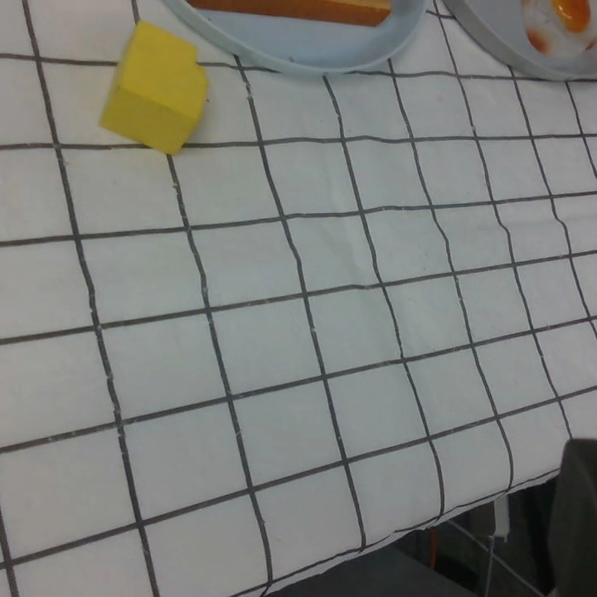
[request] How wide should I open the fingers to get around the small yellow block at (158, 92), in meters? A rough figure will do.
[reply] My estimate is 0.04 meters.
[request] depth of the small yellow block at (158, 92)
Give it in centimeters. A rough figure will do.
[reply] About 30 centimeters from the camera.
